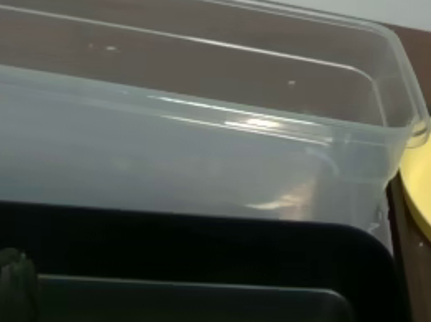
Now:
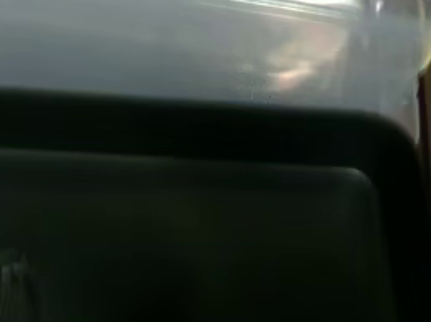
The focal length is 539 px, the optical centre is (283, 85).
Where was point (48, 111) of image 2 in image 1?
[24, 227]
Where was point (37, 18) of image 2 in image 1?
[25, 132]
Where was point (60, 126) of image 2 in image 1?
[33, 243]
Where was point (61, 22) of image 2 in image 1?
[49, 135]
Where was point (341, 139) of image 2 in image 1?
[316, 255]
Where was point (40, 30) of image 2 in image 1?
[26, 145]
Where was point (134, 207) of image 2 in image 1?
out of view
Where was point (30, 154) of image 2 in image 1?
out of view
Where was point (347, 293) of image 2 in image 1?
out of view
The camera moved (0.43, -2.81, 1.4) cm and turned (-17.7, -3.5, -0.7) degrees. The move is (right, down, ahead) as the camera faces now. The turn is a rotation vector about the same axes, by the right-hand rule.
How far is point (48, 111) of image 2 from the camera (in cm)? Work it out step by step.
Match in image 1: (24, 227)
Lens distortion: small
Corrected for the turn = (24, 227) rotated by (17.7, 3.5, 0.7) degrees = (70, 53)
Parallax in y = 53 - 111 = -58 px
Pixels from centre = 53 - 85 = -32 px
Depth = (focal length · move down - pixels from centre · move ahead) / parallax = (539 · (-2.81) - (-32) · 1.4) / (-58) = (-1514.59 - (-44.8)) / (-58) = -1469.79 / (-58) = 25.3 cm
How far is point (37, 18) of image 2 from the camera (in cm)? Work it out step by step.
Match in image 1: (25, 132)
Lens distortion: small
Corrected for the turn = (25, 132) rotated by (17.7, 3.5, 0.7) degrees = (60, -39)
Parallax in y = -39 - 18 = -57 px
Pixels from centre = -39 - 85 = -124 px
Depth = (focal length · move down - pixels from centre · move ahead) / parallax = (539 · (-2.81) - (-124) · 1.4) / (-57) = (-1514.59 - (-173.6)) / (-57) = -1340.99 / (-57) = 23.5 cm
